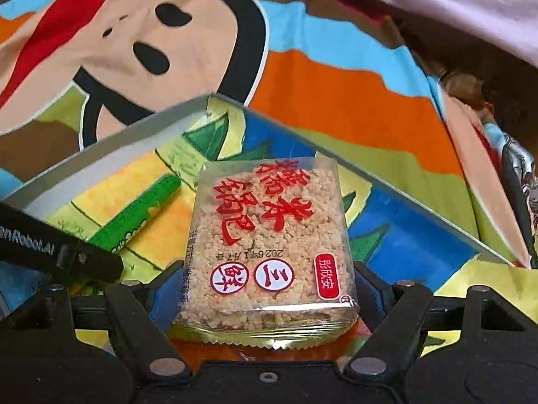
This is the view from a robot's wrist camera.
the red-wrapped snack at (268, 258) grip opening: 63 mm.
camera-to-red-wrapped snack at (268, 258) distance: 127 mm.
